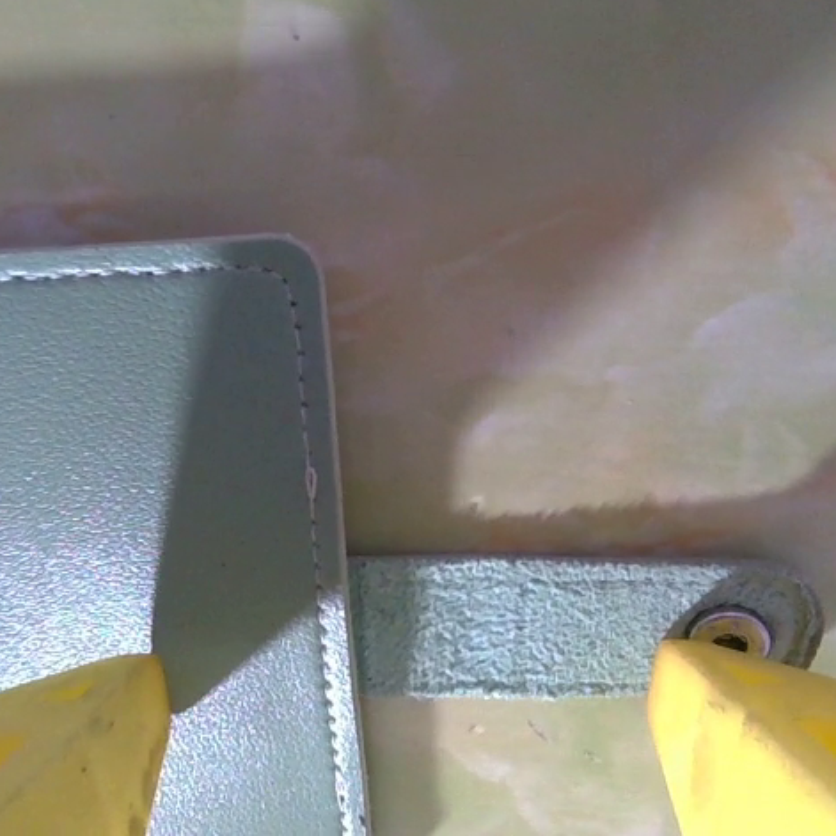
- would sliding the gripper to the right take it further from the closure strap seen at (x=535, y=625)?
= No
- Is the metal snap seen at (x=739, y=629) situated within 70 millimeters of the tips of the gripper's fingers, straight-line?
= Yes
